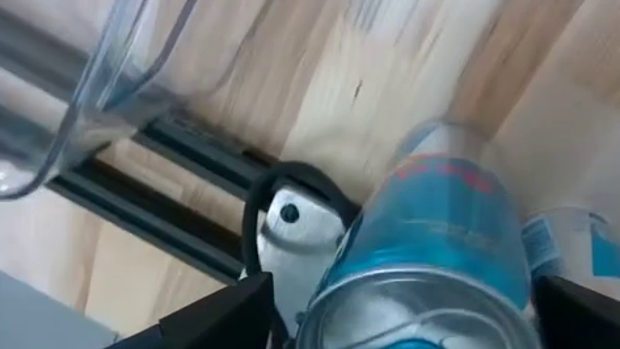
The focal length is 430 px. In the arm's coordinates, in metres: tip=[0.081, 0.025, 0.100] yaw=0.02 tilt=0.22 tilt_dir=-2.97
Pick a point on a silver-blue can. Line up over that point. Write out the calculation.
Silver-blue can: pixel (422, 336)
Spot straight below the gripper: (436, 179)
Offset right in the picture ≈ 0.006 m, ignoring height (the point only appears left of the landing spot because of the viewpoint)
Offset up in the picture ≈ 0.006 m, ignoring height (the point only appears below the landing spot because of the viewpoint)
Picture right, in the arm's axes = (cos(yaw), sin(yaw)) = (cos(0.02), sin(0.02)) = (1.000, 0.020)
Picture up, in the arm's axes = (-sin(yaw), cos(yaw)) = (-0.020, 1.000)
Move = offset right × picture right + offset up × picture up = 0.006 × (1.000, 0.020) + 0.006 × (-0.020, 1.000) = (0.006, 0.006) m
Target = tip + move = (0.081, 0.025) + (0.006, 0.006) = (0.087, 0.031) m
Distance to move = √(0.006² + 0.006²) = 0.008 m
Lined up before moving (within 0.02 m)? 0.008 < 0.02, so yes
